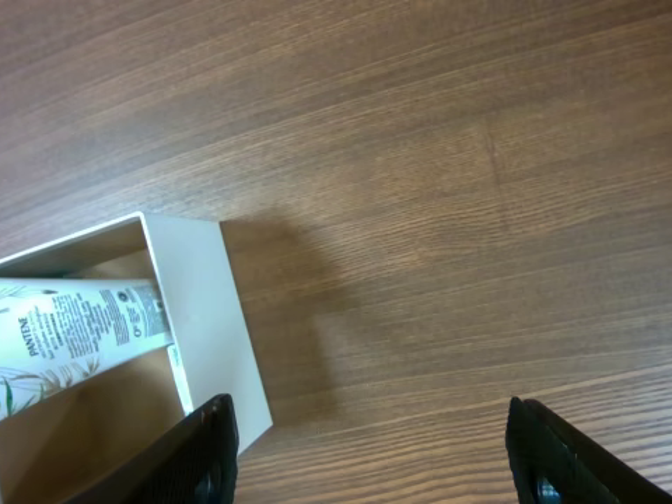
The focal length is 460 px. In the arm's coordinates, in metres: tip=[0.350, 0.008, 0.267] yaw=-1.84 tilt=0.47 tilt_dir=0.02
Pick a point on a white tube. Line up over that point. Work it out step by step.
White tube: pixel (38, 333)
Going straight down, the gripper lands at: (432, 301)
Error right in the picture ~ -0.202 m
Error up in the picture ~ -0.008 m
Picture right, in the arm's axes = (cos(yaw), sin(yaw)) = (cos(-1.84), sin(-1.84)) = (-0.266, -0.964)
Picture up, in the arm's axes = (-sin(yaw), cos(yaw)) = (0.964, -0.266)
Move = error right * picture right + error up * picture up = -0.202 * (-0.266, -0.964) + (-0.008) * (0.964, -0.266) = (0.046, 0.197) m
Goal = tip + move = (0.350, 0.008) + (0.046, 0.197) = (0.396, 0.205) m
Length of the move = sqrt(0.046**2 + 0.197**2) = 0.202 m
Already lined up (within 0.02 m)? 0.202 >= 0.02, so no
